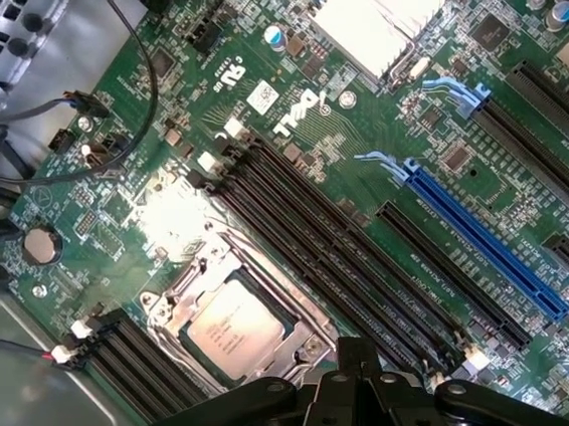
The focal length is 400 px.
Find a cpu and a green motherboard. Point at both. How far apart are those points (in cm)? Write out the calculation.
Cpu: pixel (233, 327), depth ≈ 20.2 cm
Green motherboard: pixel (331, 151), depth ≈ 19.0 cm
Gap across the image ≈ 10.0 cm
Depth gap = 20.2 - 19.0 = 1.2 cm
Straight-line distance = √(gap across the image² + depth gap²) = √(10.0² + 1.2²) = 10.1 cm
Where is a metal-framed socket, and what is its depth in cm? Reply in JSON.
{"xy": [176, 290], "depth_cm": 20.8}
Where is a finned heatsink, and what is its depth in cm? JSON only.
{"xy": [372, 30], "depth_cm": 17.0}
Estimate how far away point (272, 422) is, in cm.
9.8
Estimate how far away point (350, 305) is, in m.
0.194
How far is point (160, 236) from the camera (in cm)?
21.2
